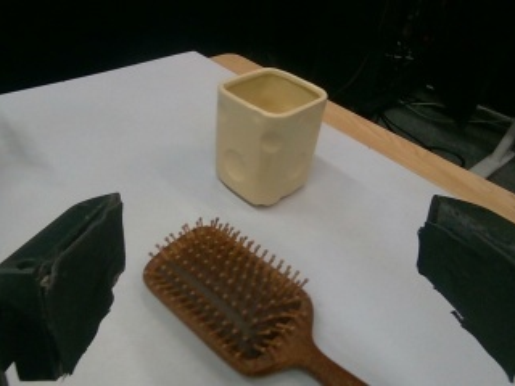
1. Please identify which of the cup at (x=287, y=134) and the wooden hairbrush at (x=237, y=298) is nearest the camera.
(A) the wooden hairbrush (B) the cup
A
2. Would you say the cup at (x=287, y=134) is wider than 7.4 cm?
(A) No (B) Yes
B
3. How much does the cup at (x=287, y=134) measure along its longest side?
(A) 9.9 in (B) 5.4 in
B
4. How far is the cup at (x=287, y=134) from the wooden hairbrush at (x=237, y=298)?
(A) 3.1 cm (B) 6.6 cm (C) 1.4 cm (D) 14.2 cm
D
